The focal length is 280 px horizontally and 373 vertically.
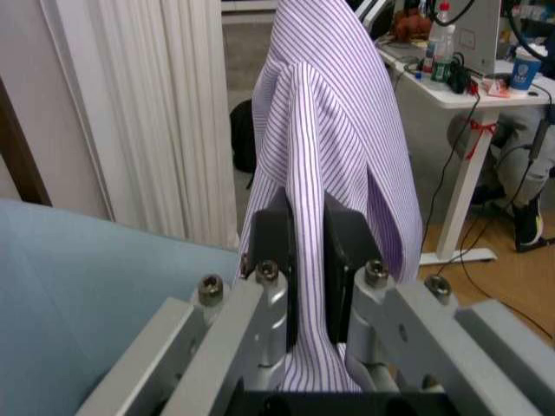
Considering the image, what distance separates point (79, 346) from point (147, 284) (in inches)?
8.03

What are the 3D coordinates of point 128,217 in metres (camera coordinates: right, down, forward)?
(-0.610, 0.025, 1.163)

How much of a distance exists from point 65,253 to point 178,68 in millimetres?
589

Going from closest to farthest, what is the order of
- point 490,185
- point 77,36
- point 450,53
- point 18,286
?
point 18,286 < point 77,36 < point 450,53 < point 490,185

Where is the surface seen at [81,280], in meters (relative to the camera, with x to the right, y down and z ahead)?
(-0.408, 0.112, 0.587)

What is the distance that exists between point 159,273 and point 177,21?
2.091 feet

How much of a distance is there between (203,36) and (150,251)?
23.85 inches

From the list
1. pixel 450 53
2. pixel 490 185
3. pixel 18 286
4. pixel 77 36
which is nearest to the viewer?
pixel 18 286

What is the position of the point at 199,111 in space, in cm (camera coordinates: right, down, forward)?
(-28.6, -27.6, 104.7)

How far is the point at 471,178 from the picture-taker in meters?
1.285

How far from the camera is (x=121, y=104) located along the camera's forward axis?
3.179 feet

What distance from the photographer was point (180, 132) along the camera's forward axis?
3.476 feet

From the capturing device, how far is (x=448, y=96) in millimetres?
1132

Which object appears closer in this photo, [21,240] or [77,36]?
[21,240]

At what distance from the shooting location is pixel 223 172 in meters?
1.188

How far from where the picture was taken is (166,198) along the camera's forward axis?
1.147 metres

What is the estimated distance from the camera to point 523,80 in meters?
1.159

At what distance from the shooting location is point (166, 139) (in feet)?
3.466

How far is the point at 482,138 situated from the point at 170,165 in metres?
1.316

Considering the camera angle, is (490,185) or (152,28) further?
(490,185)

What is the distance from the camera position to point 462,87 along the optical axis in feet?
3.767

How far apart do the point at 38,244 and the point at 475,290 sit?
1678mm

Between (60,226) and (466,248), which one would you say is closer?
(60,226)
